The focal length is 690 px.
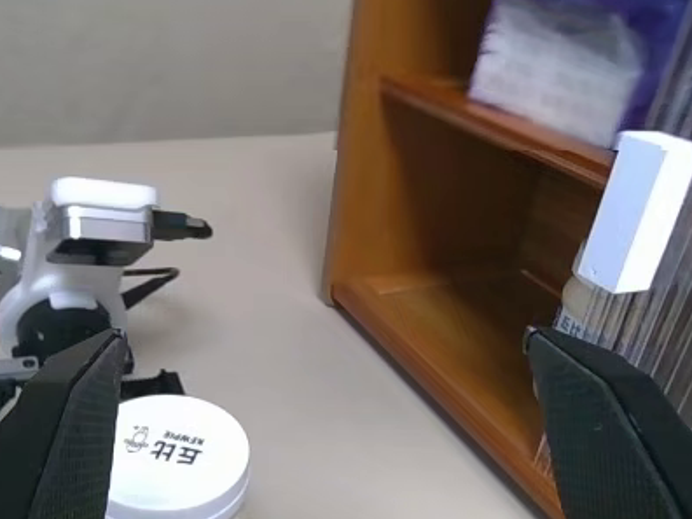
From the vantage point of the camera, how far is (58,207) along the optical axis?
277 mm

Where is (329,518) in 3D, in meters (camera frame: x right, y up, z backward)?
(-0.008, -0.121, -0.314)

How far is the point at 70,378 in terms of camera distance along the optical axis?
0.08 metres

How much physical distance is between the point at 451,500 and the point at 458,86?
22.8cm

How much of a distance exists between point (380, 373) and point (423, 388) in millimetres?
36

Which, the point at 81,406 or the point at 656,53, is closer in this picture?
the point at 81,406

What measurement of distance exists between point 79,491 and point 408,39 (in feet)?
1.24

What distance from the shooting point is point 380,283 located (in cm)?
48.3

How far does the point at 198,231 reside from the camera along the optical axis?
1.066ft

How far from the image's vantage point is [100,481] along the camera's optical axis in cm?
8.8

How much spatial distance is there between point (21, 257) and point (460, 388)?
24.8 centimetres

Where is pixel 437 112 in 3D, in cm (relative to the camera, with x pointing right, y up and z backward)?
(4.8, 7.7, -37.8)

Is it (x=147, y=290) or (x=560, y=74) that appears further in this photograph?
(x=147, y=290)

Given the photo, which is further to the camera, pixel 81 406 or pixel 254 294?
pixel 254 294

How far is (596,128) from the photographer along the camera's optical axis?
31.9cm

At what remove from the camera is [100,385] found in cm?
9.1

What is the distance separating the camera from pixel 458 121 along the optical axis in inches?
14.41

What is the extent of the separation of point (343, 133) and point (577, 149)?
160 mm

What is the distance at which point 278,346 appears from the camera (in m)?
0.44

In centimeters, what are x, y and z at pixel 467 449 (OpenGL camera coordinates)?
(6.6, -10.4, -37.6)

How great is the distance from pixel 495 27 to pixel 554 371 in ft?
0.97

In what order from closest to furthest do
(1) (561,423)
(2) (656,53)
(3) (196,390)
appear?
1. (1) (561,423)
2. (2) (656,53)
3. (3) (196,390)

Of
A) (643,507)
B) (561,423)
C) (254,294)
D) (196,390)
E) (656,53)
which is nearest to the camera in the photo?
(643,507)
